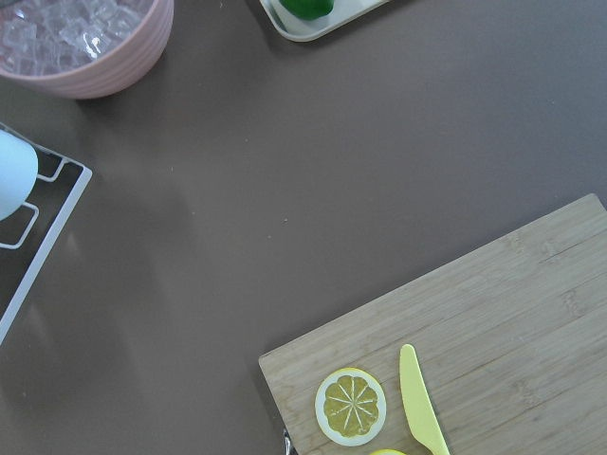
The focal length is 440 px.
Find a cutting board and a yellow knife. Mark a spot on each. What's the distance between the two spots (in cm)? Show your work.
Cutting board: pixel (505, 324), depth ≈ 37.4 cm
Yellow knife: pixel (422, 421), depth ≈ 35.6 cm
Gap across the image ≈ 10.5 cm
Depth gap = 37.4 − 35.6 = 1.8 cm
Straight-line distance = √(gap across the image² + depth gap²) = √(10.5² + 1.8²) = 10.7 cm
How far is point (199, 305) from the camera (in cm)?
41.3
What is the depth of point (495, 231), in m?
0.405
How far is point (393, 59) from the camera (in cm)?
45.8
